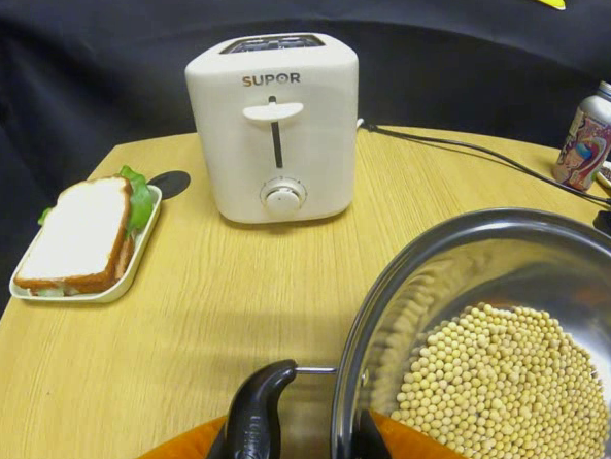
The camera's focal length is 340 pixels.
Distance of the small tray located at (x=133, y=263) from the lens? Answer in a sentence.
That's 22.5cm.

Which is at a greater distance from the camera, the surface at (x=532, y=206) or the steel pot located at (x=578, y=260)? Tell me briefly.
The surface at (x=532, y=206), I'd say.

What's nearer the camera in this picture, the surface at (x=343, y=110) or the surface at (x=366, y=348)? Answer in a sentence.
It looks like the surface at (x=366, y=348) is nearer.

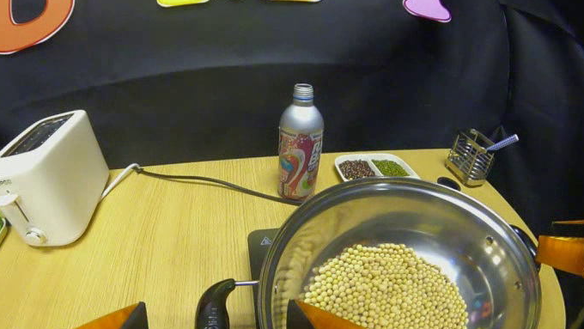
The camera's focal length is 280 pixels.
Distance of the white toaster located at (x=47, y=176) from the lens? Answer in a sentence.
That's 24.3cm.

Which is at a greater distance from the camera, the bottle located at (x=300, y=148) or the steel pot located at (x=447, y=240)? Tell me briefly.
The bottle, I'd say.

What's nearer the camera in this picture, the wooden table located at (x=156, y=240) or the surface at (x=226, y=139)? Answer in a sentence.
It looks like the wooden table located at (x=156, y=240) is nearer.

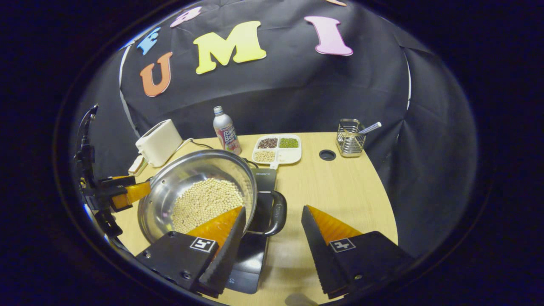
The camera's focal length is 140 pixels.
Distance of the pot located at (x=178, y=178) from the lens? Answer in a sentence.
That's 26.4cm.

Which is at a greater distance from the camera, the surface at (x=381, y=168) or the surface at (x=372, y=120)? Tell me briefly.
The surface at (x=381, y=168), I'd say.

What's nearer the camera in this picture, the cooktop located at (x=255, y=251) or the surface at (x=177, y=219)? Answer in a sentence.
It looks like the cooktop located at (x=255, y=251) is nearer.

